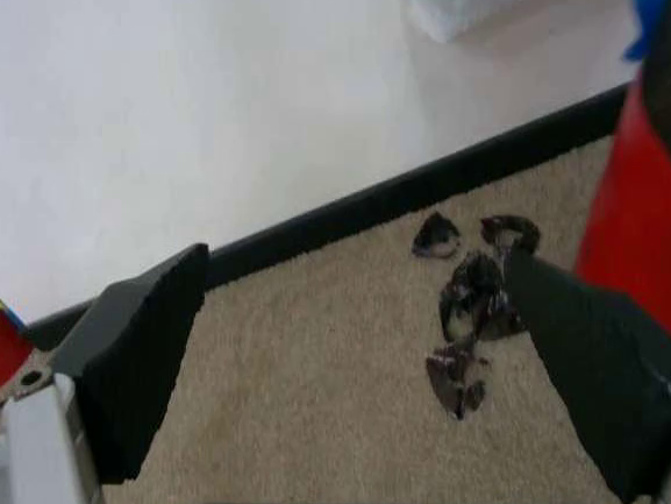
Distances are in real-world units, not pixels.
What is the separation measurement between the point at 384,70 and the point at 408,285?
0.641 feet

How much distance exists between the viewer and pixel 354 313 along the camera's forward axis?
0.483 metres

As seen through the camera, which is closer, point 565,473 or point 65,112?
point 565,473

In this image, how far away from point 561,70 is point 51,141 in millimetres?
626

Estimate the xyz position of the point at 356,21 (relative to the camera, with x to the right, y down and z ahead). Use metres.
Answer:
(0.023, -0.184, 0.407)

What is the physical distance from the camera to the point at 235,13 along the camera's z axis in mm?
398

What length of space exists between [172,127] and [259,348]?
0.239m

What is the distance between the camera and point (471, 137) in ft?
1.585

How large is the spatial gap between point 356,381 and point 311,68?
0.895ft

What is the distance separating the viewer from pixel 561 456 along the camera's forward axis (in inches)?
13.62

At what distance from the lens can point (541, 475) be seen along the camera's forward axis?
34.4 cm

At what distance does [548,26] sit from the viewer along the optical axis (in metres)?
0.416

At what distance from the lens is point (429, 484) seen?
14.41 inches

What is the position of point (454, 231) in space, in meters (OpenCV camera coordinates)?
(0.155, -0.020, 0.498)

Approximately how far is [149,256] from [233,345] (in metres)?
0.175

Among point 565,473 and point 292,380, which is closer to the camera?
point 565,473

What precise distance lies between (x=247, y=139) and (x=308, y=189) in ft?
0.310

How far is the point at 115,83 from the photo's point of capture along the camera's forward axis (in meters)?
0.434

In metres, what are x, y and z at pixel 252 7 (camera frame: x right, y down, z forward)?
(-0.086, -0.192, 0.396)

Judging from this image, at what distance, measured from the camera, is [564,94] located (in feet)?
1.512

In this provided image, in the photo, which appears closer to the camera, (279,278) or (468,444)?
(468,444)
